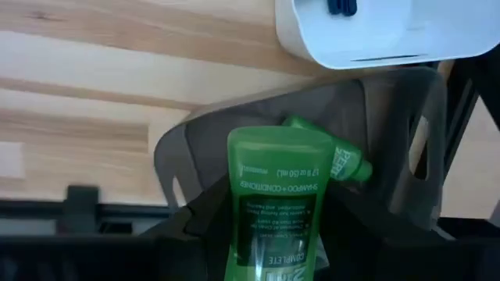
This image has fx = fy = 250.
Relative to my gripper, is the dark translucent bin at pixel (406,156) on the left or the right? Right, I think.
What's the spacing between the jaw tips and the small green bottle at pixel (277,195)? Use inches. My estimate: 1.2 inches.
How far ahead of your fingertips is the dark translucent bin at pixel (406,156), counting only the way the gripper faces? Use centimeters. 13.1 centimeters.
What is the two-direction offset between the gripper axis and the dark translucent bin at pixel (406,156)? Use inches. Move 5.6 inches right and 1.8 inches down.
